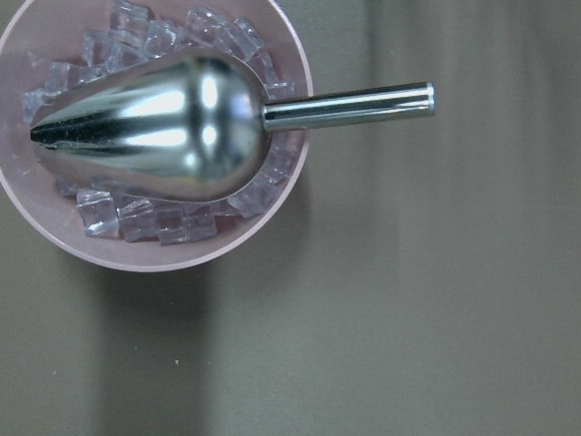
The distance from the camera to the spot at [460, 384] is 14.5 inches.
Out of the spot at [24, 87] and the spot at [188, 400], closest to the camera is the spot at [24, 87].
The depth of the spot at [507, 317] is 14.6 inches.
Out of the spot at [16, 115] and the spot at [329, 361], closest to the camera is the spot at [16, 115].
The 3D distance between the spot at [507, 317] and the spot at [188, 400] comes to 10.3 inches.
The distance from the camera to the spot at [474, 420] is 14.5 inches.
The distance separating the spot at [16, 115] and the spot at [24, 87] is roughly 0.8 inches.
